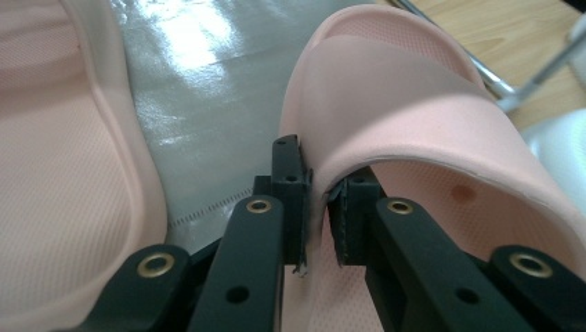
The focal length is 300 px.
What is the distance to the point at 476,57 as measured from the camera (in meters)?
0.282

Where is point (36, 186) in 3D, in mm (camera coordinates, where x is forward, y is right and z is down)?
(133, -115, 9)

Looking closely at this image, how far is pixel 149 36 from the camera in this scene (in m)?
0.232

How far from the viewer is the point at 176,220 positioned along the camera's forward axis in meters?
0.161

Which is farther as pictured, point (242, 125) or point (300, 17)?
point (300, 17)

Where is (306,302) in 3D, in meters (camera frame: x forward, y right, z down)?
(0.100, 0.004, 0.045)

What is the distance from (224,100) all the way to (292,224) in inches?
5.78

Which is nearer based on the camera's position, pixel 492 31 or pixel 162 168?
pixel 162 168

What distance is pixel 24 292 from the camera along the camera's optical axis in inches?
4.50

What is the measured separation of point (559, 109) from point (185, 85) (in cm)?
31.1

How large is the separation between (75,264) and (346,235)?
0.111 metres

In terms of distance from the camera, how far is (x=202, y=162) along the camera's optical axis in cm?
18.3

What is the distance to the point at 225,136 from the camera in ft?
0.640

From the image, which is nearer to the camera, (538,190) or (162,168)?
(538,190)

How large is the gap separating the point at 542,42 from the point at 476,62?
0.343ft

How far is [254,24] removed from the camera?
25.7 cm

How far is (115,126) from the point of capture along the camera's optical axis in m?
0.153
